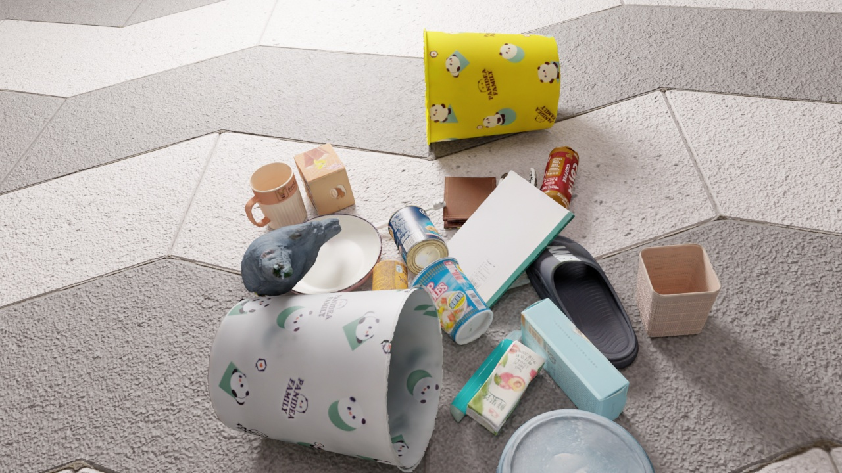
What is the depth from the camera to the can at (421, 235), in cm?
102.2
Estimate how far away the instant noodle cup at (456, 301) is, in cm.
92.3
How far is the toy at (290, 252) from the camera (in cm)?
90.0
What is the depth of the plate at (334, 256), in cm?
105.6
